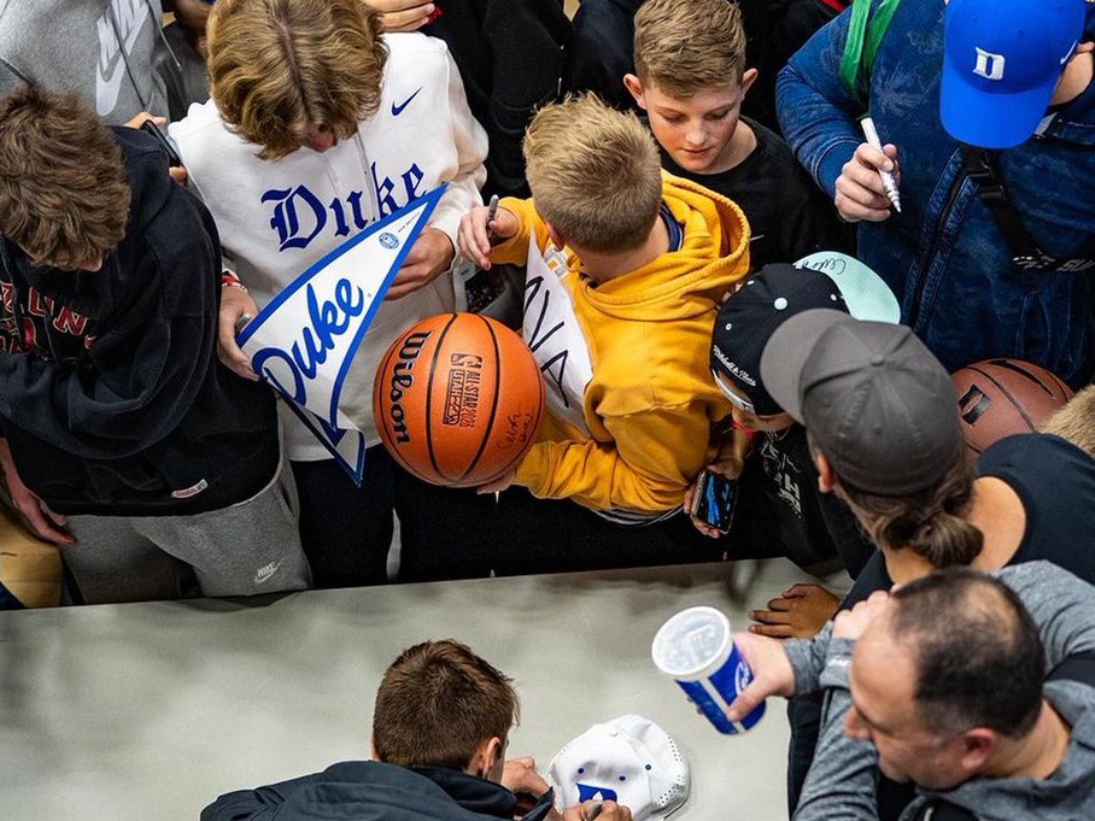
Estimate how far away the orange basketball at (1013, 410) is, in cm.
267.8
